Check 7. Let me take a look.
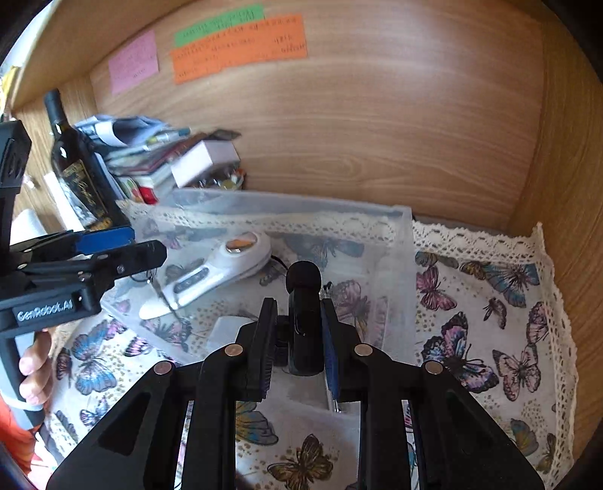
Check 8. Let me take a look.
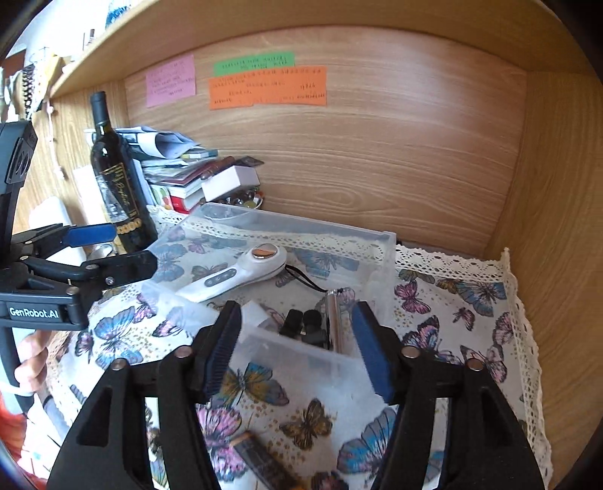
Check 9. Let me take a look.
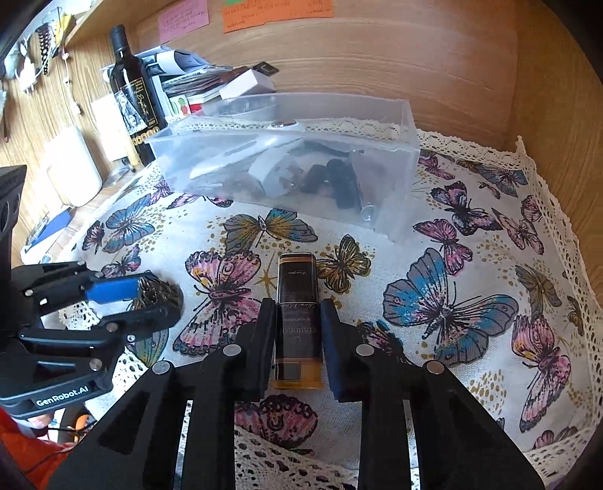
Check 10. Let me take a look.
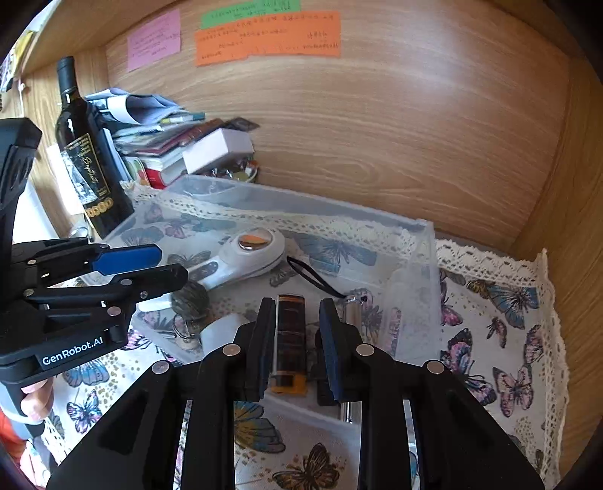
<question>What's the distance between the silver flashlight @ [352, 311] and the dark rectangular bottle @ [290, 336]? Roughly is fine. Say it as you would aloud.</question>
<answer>Six centimetres</answer>
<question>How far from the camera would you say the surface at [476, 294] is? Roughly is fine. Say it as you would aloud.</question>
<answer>Twenty centimetres</answer>
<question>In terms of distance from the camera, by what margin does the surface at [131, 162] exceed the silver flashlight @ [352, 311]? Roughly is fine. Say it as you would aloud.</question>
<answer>Six centimetres</answer>
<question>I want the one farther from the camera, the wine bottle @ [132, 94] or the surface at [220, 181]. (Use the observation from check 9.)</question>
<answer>The wine bottle @ [132, 94]</answer>
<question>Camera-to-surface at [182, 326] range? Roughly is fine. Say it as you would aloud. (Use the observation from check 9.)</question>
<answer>Thirteen centimetres</answer>
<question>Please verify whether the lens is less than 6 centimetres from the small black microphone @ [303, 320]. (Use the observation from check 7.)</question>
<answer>No</answer>
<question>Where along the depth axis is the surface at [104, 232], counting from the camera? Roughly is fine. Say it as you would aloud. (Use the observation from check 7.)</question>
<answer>Fifteen centimetres</answer>
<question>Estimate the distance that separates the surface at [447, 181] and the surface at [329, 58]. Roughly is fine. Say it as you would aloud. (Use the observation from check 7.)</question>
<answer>Twenty-two centimetres</answer>
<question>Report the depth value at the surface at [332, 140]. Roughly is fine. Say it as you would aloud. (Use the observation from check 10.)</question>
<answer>Twenty-eight centimetres</answer>
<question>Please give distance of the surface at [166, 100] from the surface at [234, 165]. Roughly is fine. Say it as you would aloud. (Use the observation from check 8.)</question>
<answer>Twenty-four centimetres</answer>
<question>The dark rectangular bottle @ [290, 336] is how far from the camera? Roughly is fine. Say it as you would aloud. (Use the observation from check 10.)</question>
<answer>Sixteen centimetres</answer>
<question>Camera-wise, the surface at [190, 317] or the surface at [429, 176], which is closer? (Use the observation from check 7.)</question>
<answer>The surface at [190, 317]</answer>
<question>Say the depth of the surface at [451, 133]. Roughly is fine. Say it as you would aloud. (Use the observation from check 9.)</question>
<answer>Thirty centimetres</answer>
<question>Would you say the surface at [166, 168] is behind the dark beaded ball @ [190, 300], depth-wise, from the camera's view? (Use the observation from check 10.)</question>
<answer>Yes</answer>
